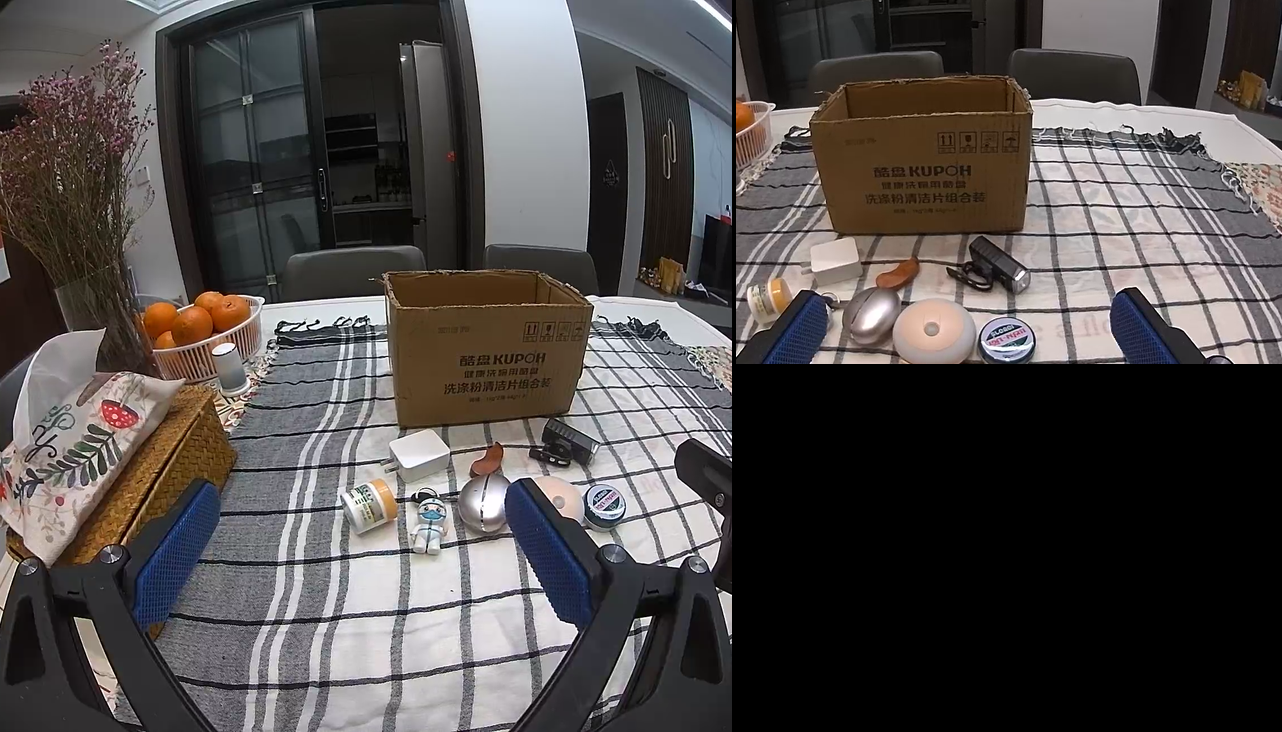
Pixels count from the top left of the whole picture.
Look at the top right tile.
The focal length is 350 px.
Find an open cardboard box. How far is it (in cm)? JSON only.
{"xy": [925, 157], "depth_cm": 35.2}
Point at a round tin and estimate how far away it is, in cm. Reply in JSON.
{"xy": [1008, 343], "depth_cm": 27.0}
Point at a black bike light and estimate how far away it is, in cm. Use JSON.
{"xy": [999, 273], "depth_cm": 33.5}
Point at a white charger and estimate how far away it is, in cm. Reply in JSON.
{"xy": [836, 261], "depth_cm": 34.7}
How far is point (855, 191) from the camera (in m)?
0.37
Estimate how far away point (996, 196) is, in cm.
38.1
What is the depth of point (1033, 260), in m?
0.38
